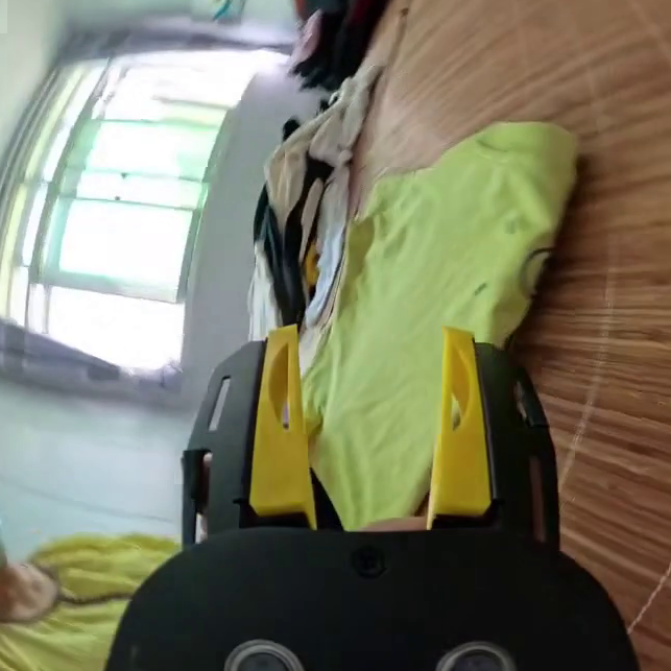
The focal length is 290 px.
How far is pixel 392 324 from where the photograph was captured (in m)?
0.27

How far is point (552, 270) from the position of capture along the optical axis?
13.1 cm

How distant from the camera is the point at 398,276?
0.917 feet

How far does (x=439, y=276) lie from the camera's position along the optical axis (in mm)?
217

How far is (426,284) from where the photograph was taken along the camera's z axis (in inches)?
9.10

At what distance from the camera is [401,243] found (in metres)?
0.29

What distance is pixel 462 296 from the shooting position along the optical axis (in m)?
0.18

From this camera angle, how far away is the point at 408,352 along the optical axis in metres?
0.23

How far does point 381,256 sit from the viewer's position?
12.69 inches
